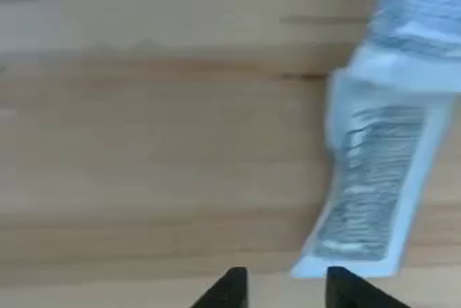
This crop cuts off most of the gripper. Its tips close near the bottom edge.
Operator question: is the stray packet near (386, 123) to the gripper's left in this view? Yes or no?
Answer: no
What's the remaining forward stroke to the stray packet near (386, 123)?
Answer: 0.8 centimetres
